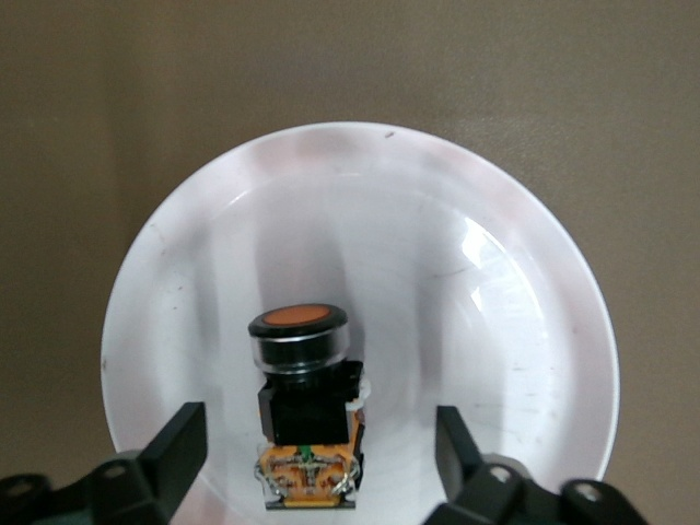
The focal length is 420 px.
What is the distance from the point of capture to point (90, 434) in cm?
18.5

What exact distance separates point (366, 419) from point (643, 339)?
108 mm

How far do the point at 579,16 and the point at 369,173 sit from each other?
91 millimetres

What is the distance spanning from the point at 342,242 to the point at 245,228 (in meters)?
0.038

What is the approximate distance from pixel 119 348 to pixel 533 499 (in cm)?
15.0

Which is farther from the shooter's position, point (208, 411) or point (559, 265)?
point (208, 411)

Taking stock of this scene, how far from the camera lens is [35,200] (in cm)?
17.7

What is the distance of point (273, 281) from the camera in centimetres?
16.5

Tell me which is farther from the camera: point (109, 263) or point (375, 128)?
point (109, 263)

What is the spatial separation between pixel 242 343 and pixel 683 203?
0.563 ft

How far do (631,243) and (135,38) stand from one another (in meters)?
0.205

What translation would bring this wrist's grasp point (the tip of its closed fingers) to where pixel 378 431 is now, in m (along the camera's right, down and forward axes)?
(0.021, 0.007, 0.004)

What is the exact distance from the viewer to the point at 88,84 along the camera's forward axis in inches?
6.68

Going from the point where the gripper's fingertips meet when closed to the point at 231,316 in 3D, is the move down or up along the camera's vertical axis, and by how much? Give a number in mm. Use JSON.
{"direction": "up", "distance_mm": 39}

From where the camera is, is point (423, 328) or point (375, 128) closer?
point (375, 128)

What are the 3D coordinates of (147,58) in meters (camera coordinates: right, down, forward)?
(-0.081, -0.082, 0.166)

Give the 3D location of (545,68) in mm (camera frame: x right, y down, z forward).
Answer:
(69, -70, 150)

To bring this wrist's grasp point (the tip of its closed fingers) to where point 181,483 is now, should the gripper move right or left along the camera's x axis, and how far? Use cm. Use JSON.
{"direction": "left", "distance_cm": 4.3}

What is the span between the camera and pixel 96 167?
0.173 m

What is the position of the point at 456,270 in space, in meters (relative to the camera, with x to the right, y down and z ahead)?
(0.038, 0.002, 0.157)

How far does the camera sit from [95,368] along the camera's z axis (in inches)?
7.17

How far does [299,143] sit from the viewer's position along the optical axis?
0.148m

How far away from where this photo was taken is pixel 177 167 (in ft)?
0.554

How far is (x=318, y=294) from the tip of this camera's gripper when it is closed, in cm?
4.8

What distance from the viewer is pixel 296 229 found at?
0.162 metres
